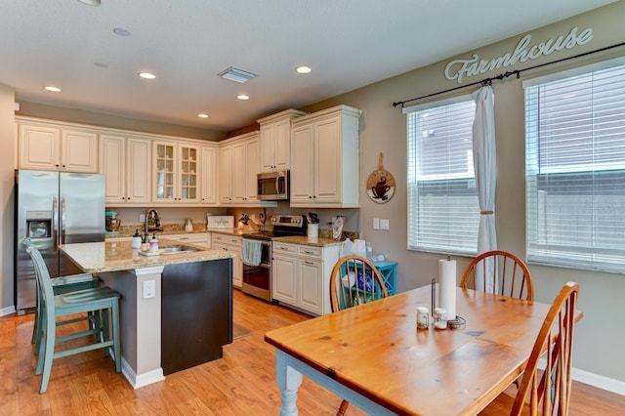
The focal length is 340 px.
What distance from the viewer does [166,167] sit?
18.2ft

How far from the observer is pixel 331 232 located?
174 inches

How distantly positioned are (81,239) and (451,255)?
4.34 m

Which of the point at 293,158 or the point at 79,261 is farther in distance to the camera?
the point at 293,158

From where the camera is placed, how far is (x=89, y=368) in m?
2.69

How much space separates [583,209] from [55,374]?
4129 mm

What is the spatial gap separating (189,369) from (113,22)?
272 cm

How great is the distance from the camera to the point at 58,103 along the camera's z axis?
4.64 m

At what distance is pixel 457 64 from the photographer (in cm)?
318

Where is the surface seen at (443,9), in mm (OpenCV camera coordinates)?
(933, -1411, 2426)

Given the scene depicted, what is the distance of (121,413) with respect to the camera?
2.11 meters

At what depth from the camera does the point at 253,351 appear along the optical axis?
3.04 metres

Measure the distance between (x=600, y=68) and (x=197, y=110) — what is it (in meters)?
4.58

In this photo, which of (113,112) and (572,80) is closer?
(572,80)

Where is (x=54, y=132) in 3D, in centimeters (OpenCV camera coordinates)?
(-341, -100, 452)

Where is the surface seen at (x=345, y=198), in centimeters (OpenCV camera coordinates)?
(38, -11, 395)

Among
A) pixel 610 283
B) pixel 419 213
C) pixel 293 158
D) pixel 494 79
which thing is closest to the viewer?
pixel 610 283

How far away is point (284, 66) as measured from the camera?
135 inches

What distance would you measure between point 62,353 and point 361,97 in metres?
3.70

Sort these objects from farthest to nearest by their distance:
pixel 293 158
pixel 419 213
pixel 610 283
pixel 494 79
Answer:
1. pixel 293 158
2. pixel 419 213
3. pixel 494 79
4. pixel 610 283

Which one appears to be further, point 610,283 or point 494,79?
point 494,79

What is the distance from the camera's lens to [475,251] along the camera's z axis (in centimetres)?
305

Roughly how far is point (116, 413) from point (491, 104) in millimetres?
3556
